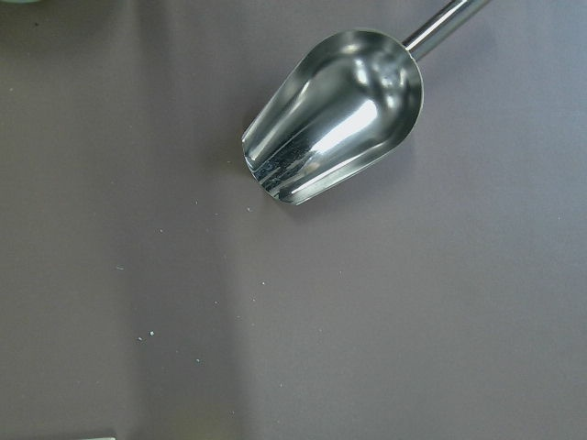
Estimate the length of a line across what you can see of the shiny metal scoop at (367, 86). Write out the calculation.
Physical span ≈ 9.3 cm
Endpoints: (322, 41), (411, 130)
Apparent span = √((411 - 322)² + (130 - 41)²) = 126 px
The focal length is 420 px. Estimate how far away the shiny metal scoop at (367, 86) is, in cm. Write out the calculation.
Depth = focal length · physical span / apparent span = 420 · 9.3 / 126 = 31.0 cm
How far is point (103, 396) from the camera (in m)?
0.357
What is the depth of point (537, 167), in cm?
35.1
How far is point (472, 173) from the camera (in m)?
0.352
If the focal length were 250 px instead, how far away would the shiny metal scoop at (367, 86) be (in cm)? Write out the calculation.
Depth = focal length · physical span / apparent span = 250 · 9.3 / 126 = 18.5 cm
